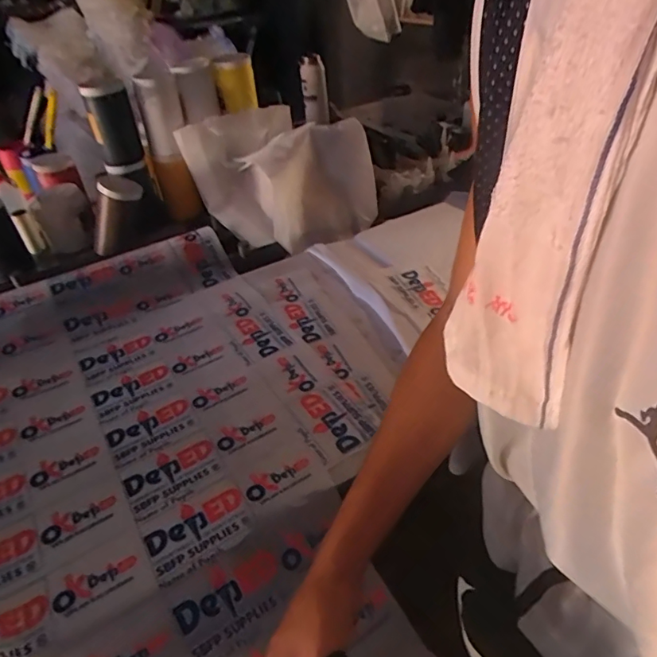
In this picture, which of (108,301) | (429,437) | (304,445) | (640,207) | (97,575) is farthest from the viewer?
(108,301)

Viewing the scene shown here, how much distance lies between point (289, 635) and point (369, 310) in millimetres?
641

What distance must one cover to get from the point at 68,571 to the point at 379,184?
3.533ft

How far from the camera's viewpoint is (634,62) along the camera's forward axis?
0.191m

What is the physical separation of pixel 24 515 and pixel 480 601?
0.662 m

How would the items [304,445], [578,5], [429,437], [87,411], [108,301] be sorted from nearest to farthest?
[578,5] < [429,437] < [304,445] < [87,411] < [108,301]

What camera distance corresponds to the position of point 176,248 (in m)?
1.123

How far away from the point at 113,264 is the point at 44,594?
26.21 inches

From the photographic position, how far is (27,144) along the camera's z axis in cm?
139.7

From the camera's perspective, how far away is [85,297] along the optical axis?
100.3cm

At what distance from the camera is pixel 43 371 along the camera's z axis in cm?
87.1

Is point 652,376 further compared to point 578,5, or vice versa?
point 652,376

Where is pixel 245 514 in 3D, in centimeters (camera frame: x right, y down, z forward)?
(-10.6, 23.6, 63.8)

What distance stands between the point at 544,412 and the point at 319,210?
0.926 meters

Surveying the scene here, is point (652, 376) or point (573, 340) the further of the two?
point (573, 340)

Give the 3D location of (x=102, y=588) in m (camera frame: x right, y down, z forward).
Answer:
(-0.260, 0.298, 0.578)

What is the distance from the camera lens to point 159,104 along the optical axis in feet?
3.823

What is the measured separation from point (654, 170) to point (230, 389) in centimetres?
69.9

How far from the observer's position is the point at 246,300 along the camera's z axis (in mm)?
1017

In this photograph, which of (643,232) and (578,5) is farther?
(643,232)

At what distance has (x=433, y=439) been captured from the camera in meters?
0.467

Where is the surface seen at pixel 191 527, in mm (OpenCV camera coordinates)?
(-172, 250, 631)

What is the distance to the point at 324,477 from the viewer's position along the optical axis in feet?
2.233
